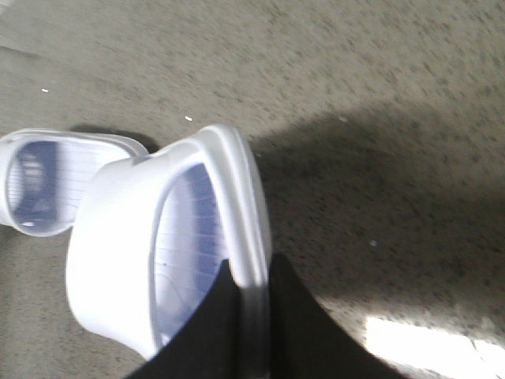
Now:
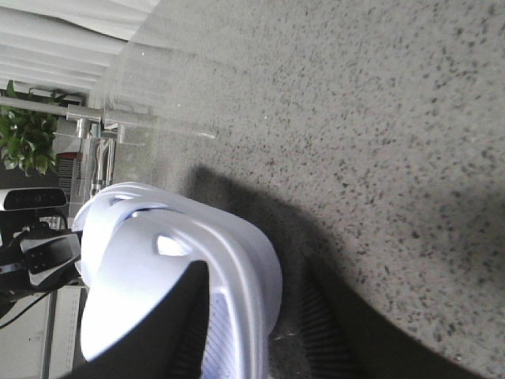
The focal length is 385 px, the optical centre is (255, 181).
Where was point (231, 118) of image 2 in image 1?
[123, 80]
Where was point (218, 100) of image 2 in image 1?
[108, 70]
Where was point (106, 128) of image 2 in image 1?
out of view
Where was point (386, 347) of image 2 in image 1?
on the gripper
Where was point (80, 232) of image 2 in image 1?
out of view
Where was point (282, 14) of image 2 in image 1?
out of view
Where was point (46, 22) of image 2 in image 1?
out of view
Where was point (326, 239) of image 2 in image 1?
hidden
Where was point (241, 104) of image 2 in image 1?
[134, 68]
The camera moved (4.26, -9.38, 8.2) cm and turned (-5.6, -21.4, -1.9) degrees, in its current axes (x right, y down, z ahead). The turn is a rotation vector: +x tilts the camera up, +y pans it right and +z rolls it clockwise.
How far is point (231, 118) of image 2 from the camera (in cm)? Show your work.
Match in image 1: (123, 80)
Lens distortion: small
Corrected for the turn = (123, 80) rotated by (5.6, 21.4, 1.9) degrees = (274, 43)
Shift in y = 43 - 118 = -75 px
Pixels from centre = 43 - 181 = -138 px
Depth = (focal length × move down - pixels from centre × move ahead) / shift = (385 × (-9.38) - (-138) × 8.2) / (-75) = (-3611.3 - (-1131.6)) / (-75) = -2479.7 / (-75) = 33.1 cm
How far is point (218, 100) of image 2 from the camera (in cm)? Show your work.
Match in image 1: (108, 70)
Lens distortion: small
Corrected for the turn = (108, 70) rotated by (5.6, 21.4, 1.9) degrees = (260, 34)
Shift in y = 34 - 100 = -66 px
Pixels from centre = 34 - 181 = -147 px
Depth = (focal length × move down - pixels from centre × move ahead) / shift = (385 × (-9.38) - (-147) × 8.2) / (-66) = (-3611.3 - (-1205.4)) / (-66) = -2405.9 / (-66) = 36.5 cm
